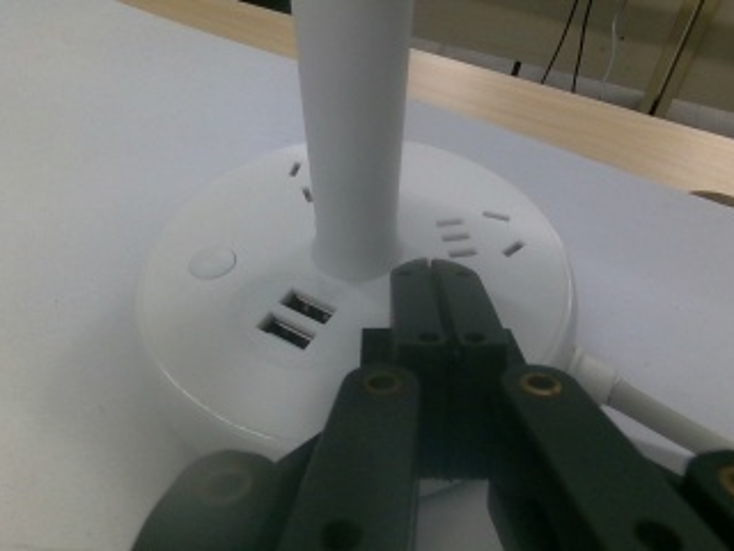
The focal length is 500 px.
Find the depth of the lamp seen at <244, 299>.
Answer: roughly 12.0 cm
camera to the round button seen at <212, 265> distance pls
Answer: roughly 12.9 cm
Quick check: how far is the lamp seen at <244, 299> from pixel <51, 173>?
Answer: roughly 14.2 cm
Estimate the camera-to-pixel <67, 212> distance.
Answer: roughly 19.0 cm
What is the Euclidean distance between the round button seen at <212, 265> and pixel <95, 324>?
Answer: roughly 5.2 cm
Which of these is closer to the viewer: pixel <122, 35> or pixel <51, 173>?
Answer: pixel <51, 173>
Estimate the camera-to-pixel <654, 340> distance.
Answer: roughly 14.8 cm
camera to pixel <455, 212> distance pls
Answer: roughly 14.2 cm
